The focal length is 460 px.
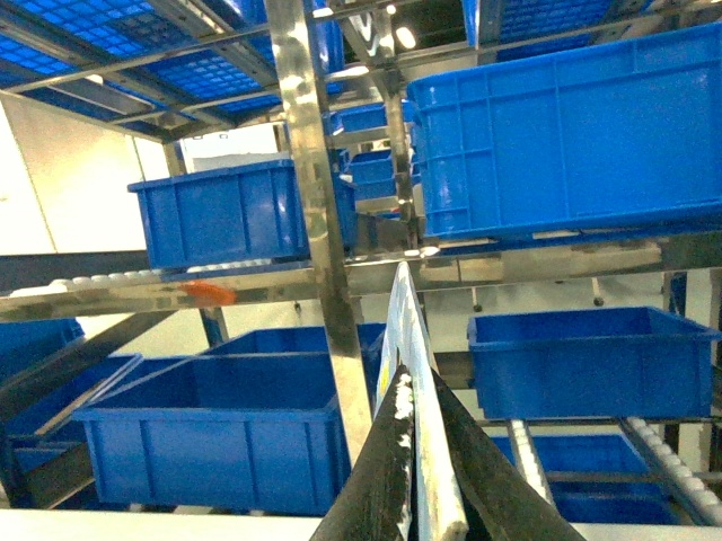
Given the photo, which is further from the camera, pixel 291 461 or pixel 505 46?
pixel 505 46

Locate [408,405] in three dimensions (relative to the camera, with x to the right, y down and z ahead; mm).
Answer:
(7, 23, 82)

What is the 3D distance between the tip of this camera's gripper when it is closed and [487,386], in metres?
0.930

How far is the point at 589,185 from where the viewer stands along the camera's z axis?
43.3 centimetres

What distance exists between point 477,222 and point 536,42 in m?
0.573

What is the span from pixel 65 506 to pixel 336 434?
0.589 metres

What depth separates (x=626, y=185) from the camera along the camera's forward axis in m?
0.428

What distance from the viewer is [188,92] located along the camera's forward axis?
3.352ft

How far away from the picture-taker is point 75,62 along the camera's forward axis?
0.780 metres

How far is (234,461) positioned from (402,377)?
71.4cm

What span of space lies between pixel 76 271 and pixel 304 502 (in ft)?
2.264

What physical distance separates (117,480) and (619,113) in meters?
0.910

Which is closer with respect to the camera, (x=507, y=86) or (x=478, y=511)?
(x=478, y=511)

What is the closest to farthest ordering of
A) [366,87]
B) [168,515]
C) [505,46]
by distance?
[168,515]
[505,46]
[366,87]

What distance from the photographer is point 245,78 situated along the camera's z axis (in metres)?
1.002

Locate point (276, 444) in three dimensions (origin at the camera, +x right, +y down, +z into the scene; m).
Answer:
(-0.145, 0.253, 0.688)

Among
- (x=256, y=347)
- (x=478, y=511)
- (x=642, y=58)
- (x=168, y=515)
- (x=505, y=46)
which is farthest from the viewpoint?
(x=256, y=347)

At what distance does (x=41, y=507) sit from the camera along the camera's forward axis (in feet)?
2.684

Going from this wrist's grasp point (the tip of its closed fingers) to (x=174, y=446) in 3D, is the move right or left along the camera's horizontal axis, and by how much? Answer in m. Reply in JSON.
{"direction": "left", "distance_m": 0.332}

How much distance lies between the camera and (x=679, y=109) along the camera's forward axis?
1.347 feet

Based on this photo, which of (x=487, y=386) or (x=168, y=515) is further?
(x=487, y=386)

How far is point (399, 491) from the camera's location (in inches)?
2.51

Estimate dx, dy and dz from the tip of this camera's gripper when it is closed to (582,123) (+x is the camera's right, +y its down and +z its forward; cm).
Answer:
(19.1, -17.1, 32.7)

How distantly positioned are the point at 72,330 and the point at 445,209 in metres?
0.992

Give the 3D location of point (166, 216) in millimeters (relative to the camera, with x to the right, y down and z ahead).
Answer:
(-402, -122, 883)

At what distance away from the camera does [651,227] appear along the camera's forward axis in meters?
0.453

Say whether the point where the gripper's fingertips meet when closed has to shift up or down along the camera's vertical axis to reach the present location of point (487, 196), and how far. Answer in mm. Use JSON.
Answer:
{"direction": "up", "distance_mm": 105}
